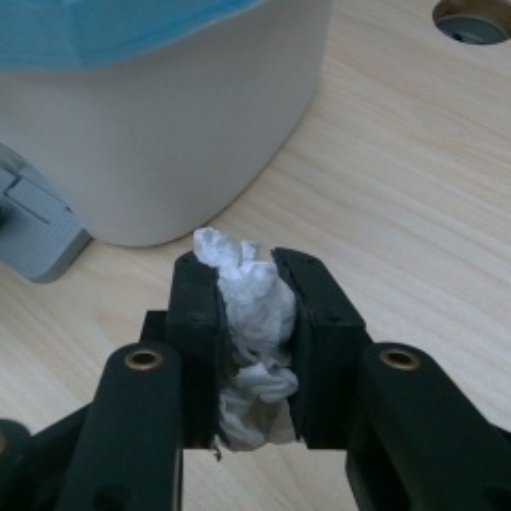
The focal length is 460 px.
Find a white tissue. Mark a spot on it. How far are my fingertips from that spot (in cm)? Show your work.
Where the fingertips would meet: at (240, 282), depth ≈ 11.2 cm
White tissue: at (258, 386), depth ≈ 8.6 cm
Forward = object depth - fingertip depth = 8.6 - 11.2 = -2.6 cm
Right of the fingertips ≈ 0.1 cm
Down from the fingertips ≈ 1.8 cm
Straight-line distance = √(forward² + right² + down²) = √((-2.6)² + 0.1² + 1.8²) = 3.2 cm
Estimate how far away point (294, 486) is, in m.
0.17
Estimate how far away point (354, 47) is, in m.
0.27
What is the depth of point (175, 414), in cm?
6.0
